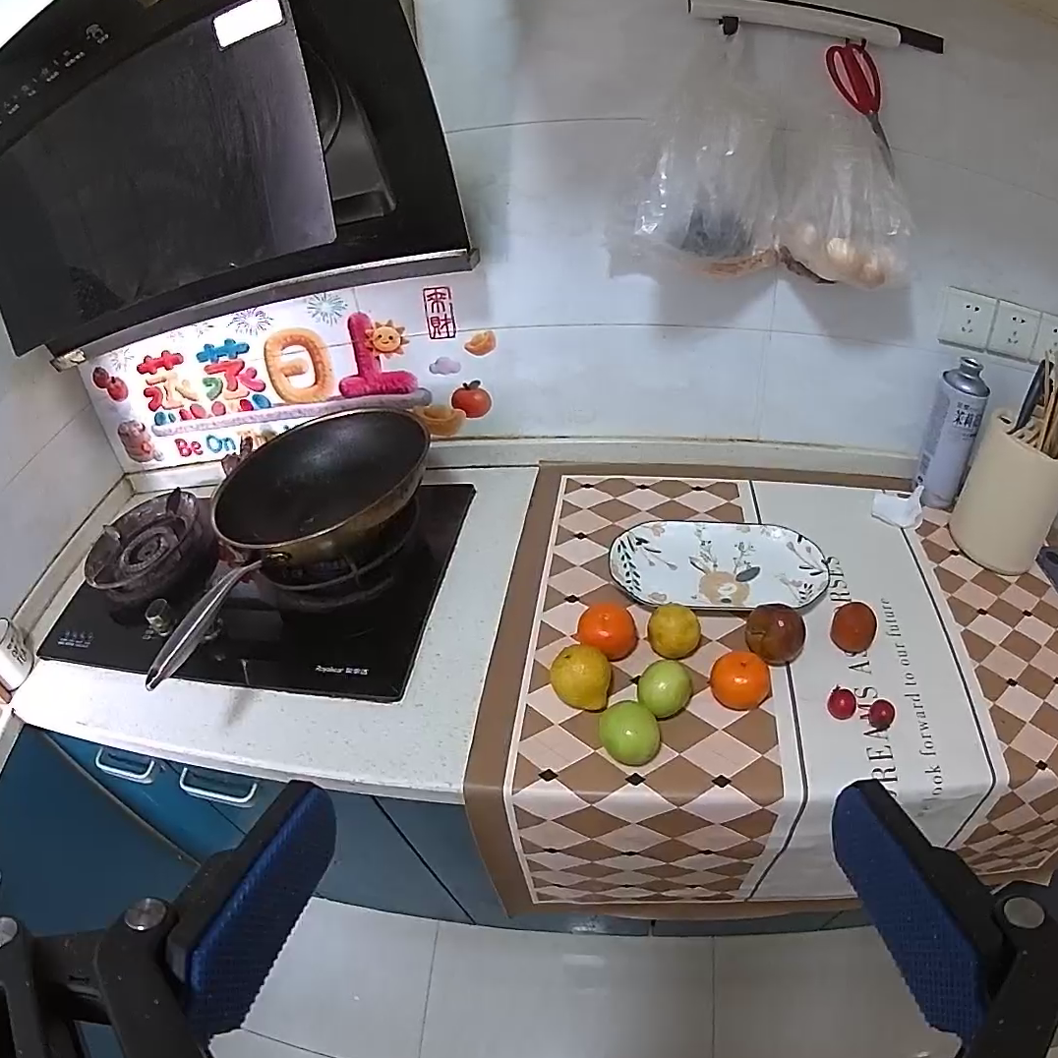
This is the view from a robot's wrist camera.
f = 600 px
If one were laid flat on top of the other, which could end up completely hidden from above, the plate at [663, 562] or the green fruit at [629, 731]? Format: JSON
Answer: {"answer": "the green fruit"}
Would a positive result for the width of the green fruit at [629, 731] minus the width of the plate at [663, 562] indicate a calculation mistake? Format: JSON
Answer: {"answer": "yes"}
